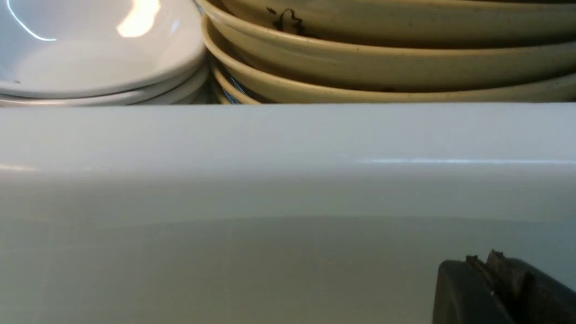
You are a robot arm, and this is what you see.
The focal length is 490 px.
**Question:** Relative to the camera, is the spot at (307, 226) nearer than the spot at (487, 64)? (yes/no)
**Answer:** yes

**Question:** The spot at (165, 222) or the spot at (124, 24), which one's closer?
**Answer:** the spot at (165, 222)

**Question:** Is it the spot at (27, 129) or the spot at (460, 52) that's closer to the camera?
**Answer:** the spot at (27, 129)

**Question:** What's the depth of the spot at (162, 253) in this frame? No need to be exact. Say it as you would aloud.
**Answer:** one hundred fifty-five millimetres

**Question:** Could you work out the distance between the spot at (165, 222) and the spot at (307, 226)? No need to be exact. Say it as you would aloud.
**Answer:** forty-one millimetres

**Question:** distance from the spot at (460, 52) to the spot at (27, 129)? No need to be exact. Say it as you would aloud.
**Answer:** one hundred thirty-nine millimetres

